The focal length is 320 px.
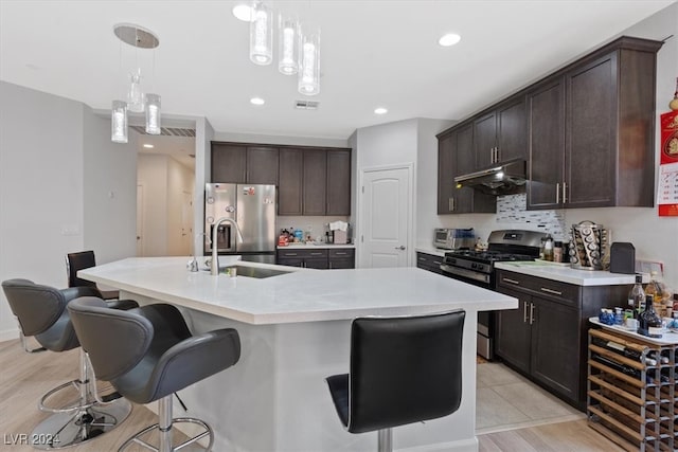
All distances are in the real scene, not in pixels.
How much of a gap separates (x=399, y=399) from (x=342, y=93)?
10.3ft

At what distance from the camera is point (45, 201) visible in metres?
3.59

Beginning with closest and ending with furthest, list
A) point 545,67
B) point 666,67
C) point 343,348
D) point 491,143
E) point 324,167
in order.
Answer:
1. point 343,348
2. point 666,67
3. point 545,67
4. point 491,143
5. point 324,167

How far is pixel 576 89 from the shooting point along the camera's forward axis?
2387 millimetres

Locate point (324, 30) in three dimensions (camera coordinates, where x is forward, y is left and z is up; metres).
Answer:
(2.31, 0.10, 1.41)

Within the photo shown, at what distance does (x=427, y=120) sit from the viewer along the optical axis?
4.35 metres

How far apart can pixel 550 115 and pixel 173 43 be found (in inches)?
121

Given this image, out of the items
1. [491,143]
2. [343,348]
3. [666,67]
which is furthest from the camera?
[491,143]

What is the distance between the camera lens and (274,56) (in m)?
2.74

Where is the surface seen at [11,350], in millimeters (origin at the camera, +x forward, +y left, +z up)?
(3129, 3192, -1217)

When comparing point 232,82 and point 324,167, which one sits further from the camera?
point 324,167

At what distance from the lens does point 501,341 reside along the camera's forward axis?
2.83 metres

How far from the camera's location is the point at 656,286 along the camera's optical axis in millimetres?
1991

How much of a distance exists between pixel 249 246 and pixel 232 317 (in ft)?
10.8

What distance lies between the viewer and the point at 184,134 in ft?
17.0

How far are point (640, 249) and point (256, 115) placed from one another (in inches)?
162

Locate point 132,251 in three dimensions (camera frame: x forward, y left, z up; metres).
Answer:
(4.85, 3.11, -0.38)

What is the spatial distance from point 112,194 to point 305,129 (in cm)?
285

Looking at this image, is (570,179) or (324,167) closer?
(570,179)

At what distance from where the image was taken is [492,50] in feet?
8.44

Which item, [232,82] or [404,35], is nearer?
[404,35]

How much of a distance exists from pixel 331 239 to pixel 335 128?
1750mm

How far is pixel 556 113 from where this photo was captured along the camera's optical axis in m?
2.56
